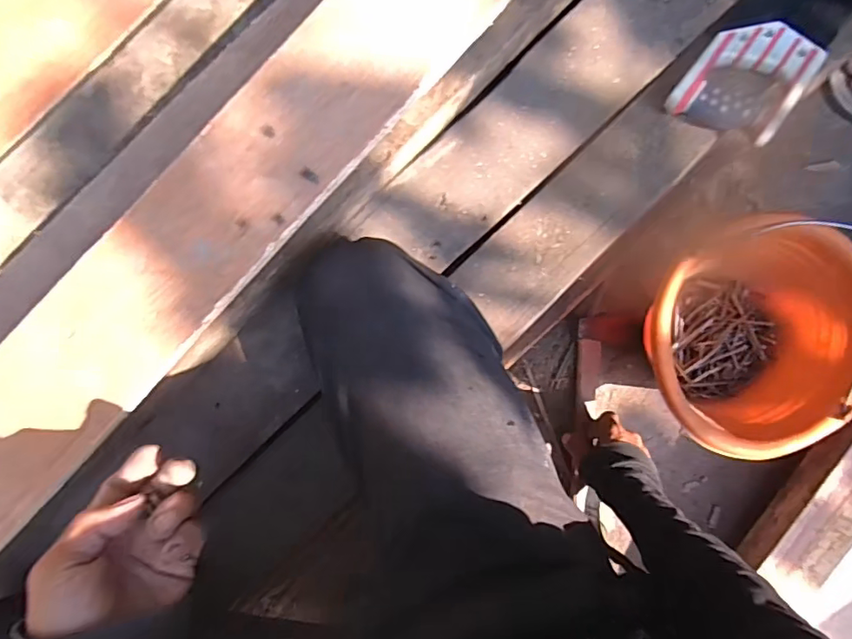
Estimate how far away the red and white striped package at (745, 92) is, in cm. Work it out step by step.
Opposite edges: (786, 23), (710, 130)
Actual size ≈ 14.6 cm
Size in pixels = √((786 - 710)² + (130 - 23)²) = 131 px
Focal length ≈ 530 px
Depth = focal length · actual size / size in pixels = 530 · 14.6 / 131 = 59.1 cm
